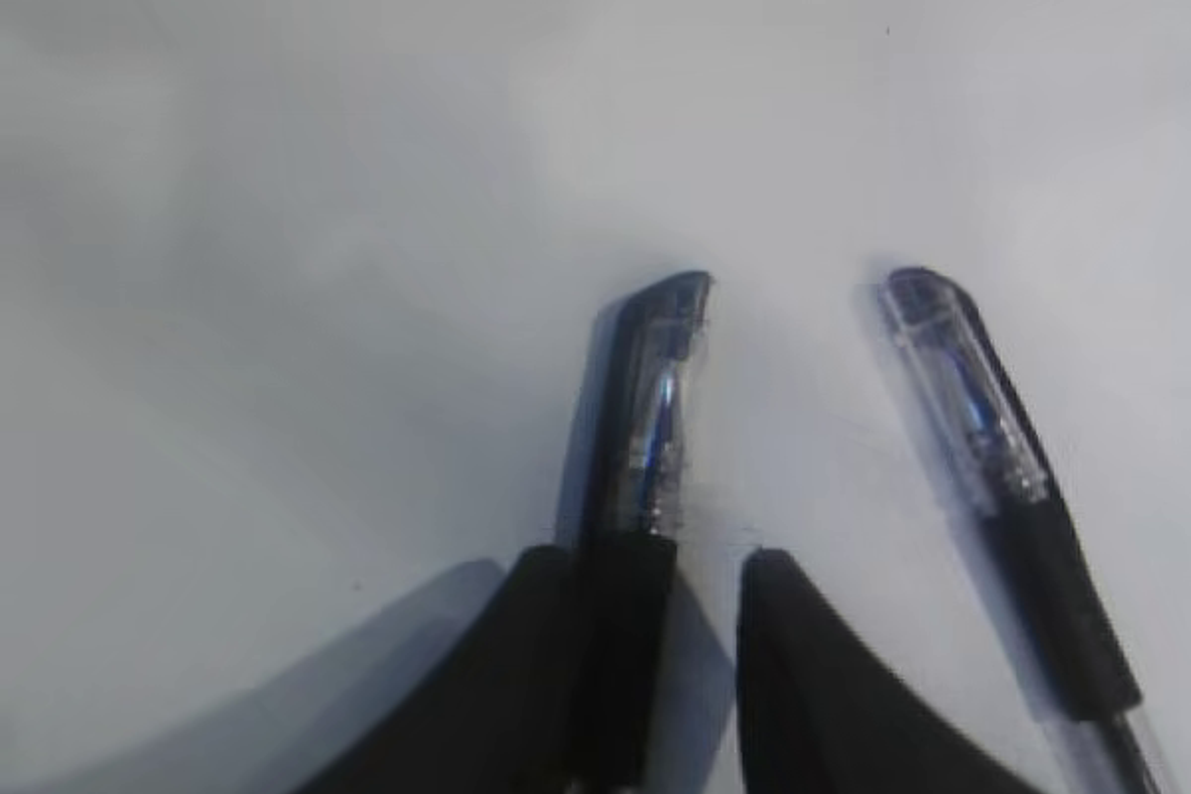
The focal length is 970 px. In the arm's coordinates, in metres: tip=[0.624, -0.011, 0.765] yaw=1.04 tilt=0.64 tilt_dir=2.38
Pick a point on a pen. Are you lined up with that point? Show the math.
Pen: pixel (989, 441)
Where the gripper would land, going straight down: (654, 625)
Offset right in the picture ≈ 0.050 m
Offset up in the picture ≈ 0.026 m
Picture right, in the arm's axes = (cos(yaw), sin(yaw)) = (cos(1.04), sin(1.04)) = (0.506, 0.862)
Picture up, in the arm's axes = (-sin(yaw), cos(yaw)) = (-0.862, 0.506)
Move = offset right * picture right + offset up * picture up = 0.050 * (0.506, 0.862) + 0.026 * (-0.862, 0.506) = (0.003, 0.056) m
Target = tip + move = (0.624, -0.011) + (0.003, 0.056) = (0.627, 0.045) m
Length of the move = sqrt(0.003^2 + 0.056^2) = 0.056 m
Lined up (within 0.02 m)? 0.056 >= 0.02, so no
